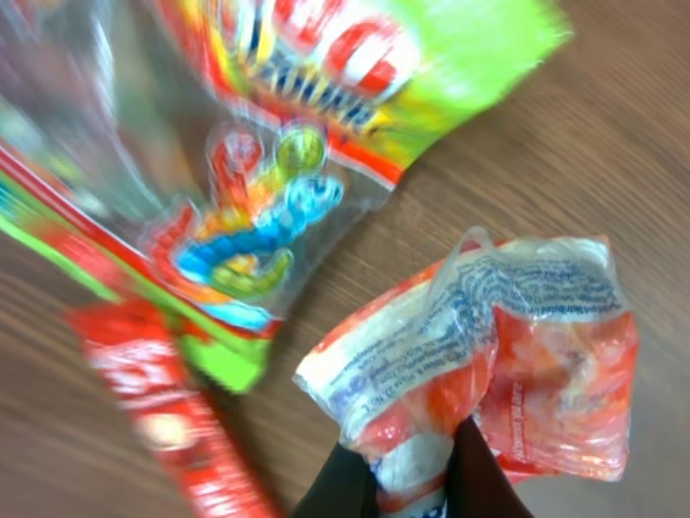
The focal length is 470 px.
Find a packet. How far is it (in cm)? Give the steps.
Pixel: (495, 343)
Endpoints: (312, 397), (636, 337)
Size in pixels = √((636 - 312)² + (397 - 337)²) = 330 px
True size ≈ 6.3 cm
Distance from the camera = focal length · true size / size in pixels = 470 · 6.3 / 330 = 9.0 cm
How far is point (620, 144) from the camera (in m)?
0.184
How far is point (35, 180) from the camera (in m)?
0.134
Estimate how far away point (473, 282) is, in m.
0.086
